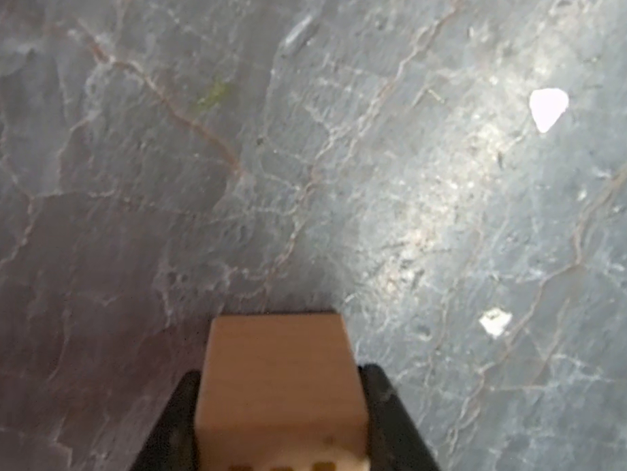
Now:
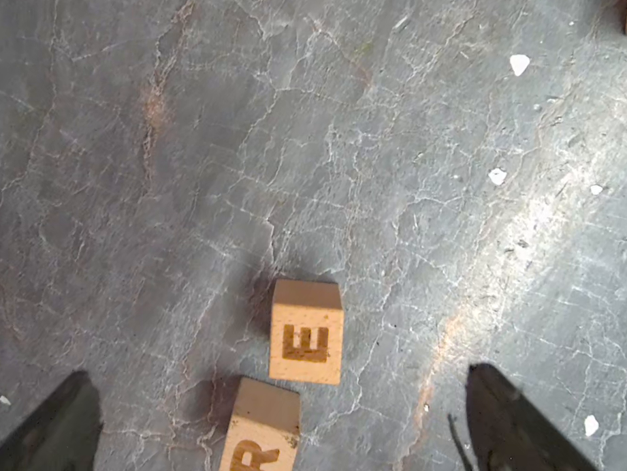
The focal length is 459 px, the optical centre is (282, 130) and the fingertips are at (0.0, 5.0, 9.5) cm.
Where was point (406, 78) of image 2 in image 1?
[315, 153]
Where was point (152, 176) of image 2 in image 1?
out of view
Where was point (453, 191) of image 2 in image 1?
[413, 355]
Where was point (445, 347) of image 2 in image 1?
out of view
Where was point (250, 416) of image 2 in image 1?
out of view
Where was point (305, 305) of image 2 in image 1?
out of view
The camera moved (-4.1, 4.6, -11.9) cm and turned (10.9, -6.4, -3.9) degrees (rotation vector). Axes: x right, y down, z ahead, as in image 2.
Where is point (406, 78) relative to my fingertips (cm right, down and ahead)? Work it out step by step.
Match in image 1: (315, 153)
Lens distortion: small
Without the rotation = (315, 153) rotated by (-10.9, 6.4, 3.9) degrees = (364, 248)
Disparity in y = 248 - 78 = 170 px
Pixels from centre = 248 - 130 = 118 px
Depth = (focal length * move down - pixels from centre * move ahead) / disparity = (459 * 4.6 - 118 * (-11.9)) / 170 = (2111.4 - (-1404.2)) / 170 = 3515.6 / 170 = 20.7 cm
Right of the camera = (x - centre x) * depth / focal length = (406 - 282) * 20.7 / 459 = 5.6 cm
Down from the camera = (y - centre y) * depth / focal length = (78 - 130) * 20.7 / 459 = -2.3 cm
Offset = (right, down, depth) - fingertips = (5.6, -2.3, 20.7) - (0.0, 5.0, 9.5) = (5.6, -7.3, 11.2) cm
Is that point where the fingertips would close? no
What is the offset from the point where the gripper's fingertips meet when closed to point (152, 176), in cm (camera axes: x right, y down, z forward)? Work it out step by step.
Match in image 1: out of view, so can't triangulate
Estimated depth: about 22.2 cm
Right of the camera: about -6.2 cm
Down from the camera: about 2.1 cm
Offset = (right, down, depth) - fingertips = (-6.2, 2.1, 22.2) - (0.0, 5.0, 9.5) = (-6.2, -2.9, 12.7) cm
Is that point where the fingertips would close? no
